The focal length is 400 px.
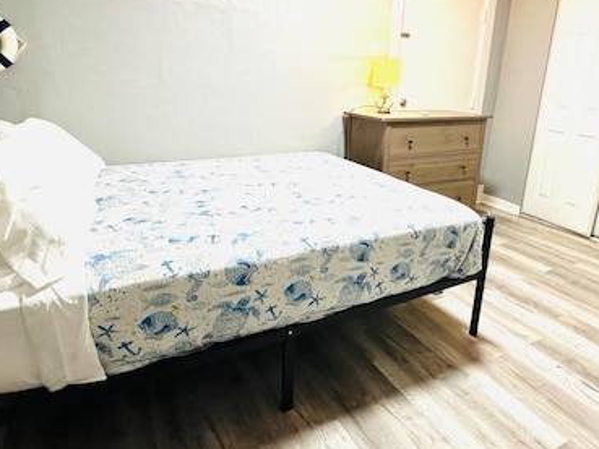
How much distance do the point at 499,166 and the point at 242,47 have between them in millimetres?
2744

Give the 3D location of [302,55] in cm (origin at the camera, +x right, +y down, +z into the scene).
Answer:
(2, -124, 273)

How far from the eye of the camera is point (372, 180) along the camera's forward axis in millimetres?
2193

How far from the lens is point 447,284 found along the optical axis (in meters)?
1.87

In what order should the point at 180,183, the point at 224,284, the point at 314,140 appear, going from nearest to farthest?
the point at 224,284 < the point at 180,183 < the point at 314,140

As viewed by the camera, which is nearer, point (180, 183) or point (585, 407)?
point (585, 407)

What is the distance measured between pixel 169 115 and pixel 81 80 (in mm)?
521

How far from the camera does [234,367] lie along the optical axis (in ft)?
6.03

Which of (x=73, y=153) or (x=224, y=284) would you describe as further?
(x=73, y=153)

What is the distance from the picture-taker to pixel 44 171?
1.36 meters

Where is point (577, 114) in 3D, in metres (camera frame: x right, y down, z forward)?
(2.27, -0.93, 3.13)

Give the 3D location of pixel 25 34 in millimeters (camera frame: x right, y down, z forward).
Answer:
(-1466, -1026, 2002)

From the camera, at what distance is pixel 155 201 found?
1.79 meters

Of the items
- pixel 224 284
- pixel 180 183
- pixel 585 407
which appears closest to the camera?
pixel 224 284

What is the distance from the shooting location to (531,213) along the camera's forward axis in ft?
12.1

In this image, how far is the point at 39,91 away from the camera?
2121 mm

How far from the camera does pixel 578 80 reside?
306cm

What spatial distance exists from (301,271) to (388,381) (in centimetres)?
69

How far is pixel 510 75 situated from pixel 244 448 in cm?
369

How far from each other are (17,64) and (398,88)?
2.67 meters

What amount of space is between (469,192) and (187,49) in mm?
2310

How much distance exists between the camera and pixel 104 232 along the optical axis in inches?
57.3
